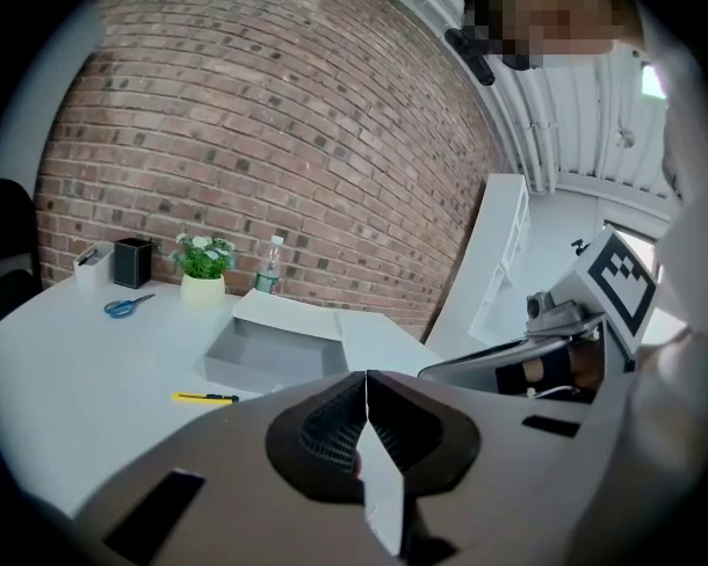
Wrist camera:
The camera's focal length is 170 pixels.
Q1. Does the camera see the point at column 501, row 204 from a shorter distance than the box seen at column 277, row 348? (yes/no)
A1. no

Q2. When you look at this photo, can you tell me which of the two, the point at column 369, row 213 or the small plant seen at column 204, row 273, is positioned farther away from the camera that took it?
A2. the point at column 369, row 213

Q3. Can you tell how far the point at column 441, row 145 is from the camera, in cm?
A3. roughly 74.8 centimetres

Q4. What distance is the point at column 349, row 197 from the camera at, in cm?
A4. roughly 63.0 centimetres

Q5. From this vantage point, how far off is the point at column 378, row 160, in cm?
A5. roughly 62.7 centimetres

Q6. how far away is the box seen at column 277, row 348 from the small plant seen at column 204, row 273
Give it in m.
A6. roughly 0.277 metres

